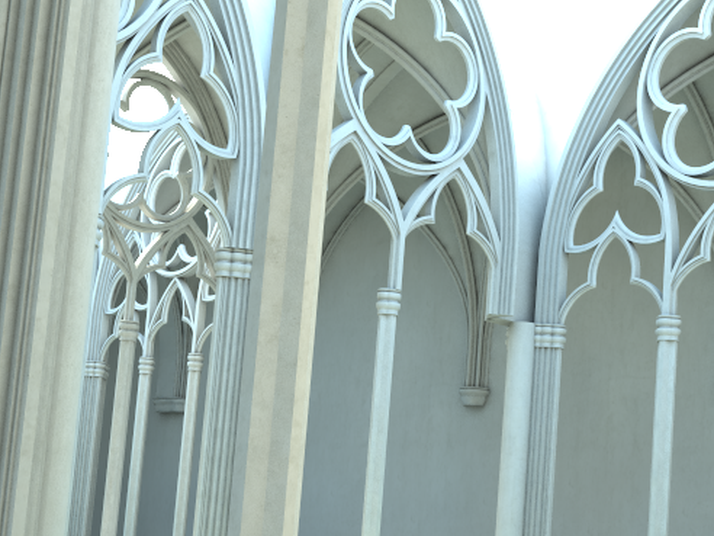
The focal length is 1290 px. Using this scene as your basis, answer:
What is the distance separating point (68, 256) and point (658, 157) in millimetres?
9297

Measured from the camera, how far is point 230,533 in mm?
3232

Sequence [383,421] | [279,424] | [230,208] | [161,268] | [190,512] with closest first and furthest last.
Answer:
[279,424] → [230,208] → [383,421] → [161,268] → [190,512]

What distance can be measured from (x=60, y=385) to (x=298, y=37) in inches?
70.9

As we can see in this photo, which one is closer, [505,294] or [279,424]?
[279,424]

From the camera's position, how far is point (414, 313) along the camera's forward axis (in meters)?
21.3

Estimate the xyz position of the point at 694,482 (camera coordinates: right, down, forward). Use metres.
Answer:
(4.41, 2.81, 16.77)

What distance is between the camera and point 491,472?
1935 centimetres

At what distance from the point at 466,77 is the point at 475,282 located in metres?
6.60

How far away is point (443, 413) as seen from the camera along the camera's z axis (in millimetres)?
20340

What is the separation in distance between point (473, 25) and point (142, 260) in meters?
5.23

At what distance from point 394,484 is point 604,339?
459cm

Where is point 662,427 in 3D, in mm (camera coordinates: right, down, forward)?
(2931, 1535, 12345)

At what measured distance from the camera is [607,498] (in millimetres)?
17711

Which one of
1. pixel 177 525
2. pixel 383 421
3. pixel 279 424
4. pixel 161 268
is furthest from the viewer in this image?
pixel 177 525

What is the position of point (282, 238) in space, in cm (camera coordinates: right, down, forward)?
(-19, -7, 336)

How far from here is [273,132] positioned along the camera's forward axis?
3420 mm

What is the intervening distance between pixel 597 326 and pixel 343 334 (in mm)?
5465

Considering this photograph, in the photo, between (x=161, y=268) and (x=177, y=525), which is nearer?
(x=161, y=268)

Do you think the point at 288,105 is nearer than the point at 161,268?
Yes

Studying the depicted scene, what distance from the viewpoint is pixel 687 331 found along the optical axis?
17.3 metres

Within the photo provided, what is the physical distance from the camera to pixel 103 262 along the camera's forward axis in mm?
20573

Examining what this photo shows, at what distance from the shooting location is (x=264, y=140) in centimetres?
344
